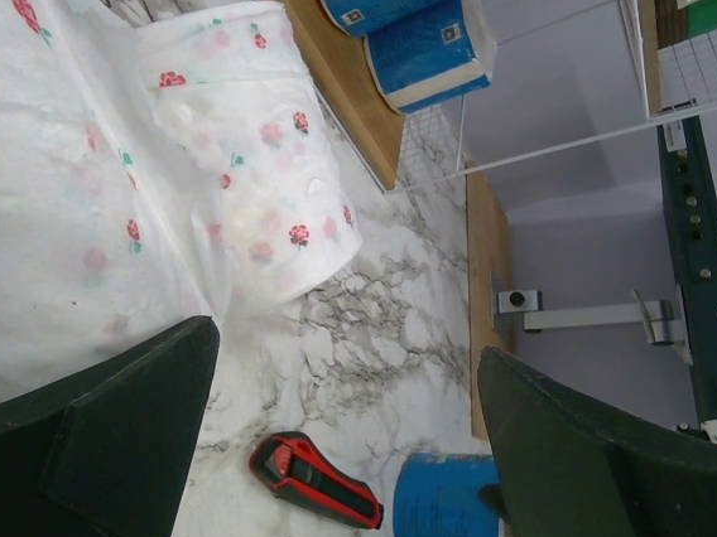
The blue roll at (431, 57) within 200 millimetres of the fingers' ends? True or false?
False.
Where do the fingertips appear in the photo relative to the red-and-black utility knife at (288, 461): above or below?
Above.
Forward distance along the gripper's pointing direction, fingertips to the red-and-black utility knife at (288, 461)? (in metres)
About 0.04 metres.
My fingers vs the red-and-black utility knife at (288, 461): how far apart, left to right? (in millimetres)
35 millimetres left.
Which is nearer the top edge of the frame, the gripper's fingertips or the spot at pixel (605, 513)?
The gripper's fingertips.
